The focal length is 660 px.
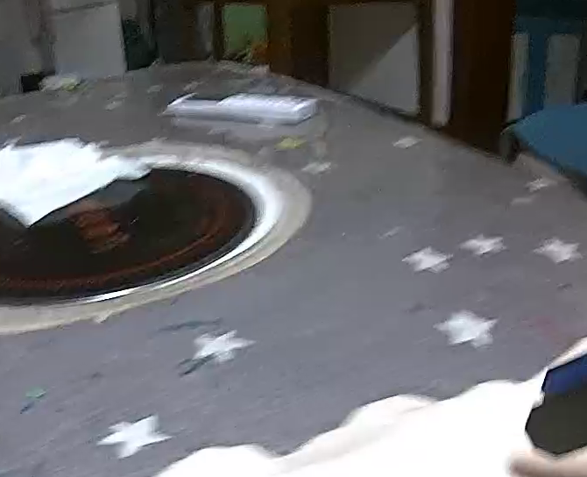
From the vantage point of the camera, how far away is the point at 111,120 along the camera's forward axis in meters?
0.723

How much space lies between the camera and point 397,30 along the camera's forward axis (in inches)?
107.36

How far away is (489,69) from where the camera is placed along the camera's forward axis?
2.538 meters

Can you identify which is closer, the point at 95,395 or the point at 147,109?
the point at 95,395

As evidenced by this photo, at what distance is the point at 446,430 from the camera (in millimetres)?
214

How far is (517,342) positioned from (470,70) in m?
2.377

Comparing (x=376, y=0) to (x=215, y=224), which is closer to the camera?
(x=215, y=224)

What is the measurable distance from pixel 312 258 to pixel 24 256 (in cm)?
19.3

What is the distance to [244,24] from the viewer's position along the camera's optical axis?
3862 mm

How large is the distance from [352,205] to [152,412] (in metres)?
0.243

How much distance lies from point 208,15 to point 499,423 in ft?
13.750

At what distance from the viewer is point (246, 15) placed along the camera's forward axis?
12.530 feet

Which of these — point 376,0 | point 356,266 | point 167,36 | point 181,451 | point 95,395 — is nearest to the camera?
point 181,451

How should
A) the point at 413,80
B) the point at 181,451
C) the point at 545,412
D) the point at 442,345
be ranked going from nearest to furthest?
the point at 545,412, the point at 181,451, the point at 442,345, the point at 413,80

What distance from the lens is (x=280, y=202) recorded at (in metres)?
0.469

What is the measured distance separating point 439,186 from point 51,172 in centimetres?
32.5

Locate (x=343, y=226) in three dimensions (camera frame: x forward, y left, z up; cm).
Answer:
(42.4, -3.3, 0.8)

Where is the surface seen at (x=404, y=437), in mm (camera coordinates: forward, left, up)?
(211, -38, -66)

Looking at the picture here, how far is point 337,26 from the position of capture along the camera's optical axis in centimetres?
306.6

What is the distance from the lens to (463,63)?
2474 mm

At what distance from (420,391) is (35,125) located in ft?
2.059

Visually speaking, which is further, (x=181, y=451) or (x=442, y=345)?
(x=442, y=345)

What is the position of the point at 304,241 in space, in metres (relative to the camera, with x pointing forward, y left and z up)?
(0.404, -0.007, -0.002)
